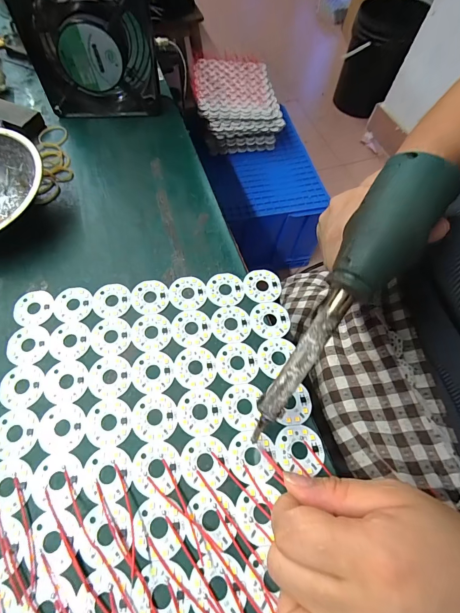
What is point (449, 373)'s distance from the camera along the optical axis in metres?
0.257

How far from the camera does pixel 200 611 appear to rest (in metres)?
0.180

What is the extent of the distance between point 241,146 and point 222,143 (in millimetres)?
67

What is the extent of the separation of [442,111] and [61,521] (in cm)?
48.6

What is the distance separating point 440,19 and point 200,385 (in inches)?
59.17

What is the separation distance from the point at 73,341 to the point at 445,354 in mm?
277

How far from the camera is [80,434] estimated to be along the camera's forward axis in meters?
0.211

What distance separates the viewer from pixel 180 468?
0.208 meters

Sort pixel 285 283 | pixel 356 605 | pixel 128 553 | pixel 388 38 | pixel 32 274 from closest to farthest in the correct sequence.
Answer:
pixel 356 605 → pixel 128 553 → pixel 32 274 → pixel 285 283 → pixel 388 38

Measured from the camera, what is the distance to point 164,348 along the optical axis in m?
0.241

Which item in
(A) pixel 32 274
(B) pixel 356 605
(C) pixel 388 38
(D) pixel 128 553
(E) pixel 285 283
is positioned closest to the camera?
(B) pixel 356 605

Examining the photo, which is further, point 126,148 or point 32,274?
point 126,148

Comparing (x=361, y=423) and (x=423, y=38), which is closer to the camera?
(x=361, y=423)

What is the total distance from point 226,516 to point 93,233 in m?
0.240

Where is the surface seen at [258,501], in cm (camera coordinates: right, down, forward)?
(1.6, 11.7, 20.5)

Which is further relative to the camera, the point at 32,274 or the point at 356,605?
the point at 32,274

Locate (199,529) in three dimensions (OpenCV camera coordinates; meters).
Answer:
(-0.019, 0.130, 0.196)

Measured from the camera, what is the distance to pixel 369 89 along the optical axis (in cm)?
147.4

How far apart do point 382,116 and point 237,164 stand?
2.909ft

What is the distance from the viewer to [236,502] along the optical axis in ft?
0.667

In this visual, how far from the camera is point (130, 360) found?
0.235 meters

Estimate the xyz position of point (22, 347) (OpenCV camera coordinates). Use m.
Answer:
(-0.157, 0.030, 0.232)

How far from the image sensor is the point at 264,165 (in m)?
1.036
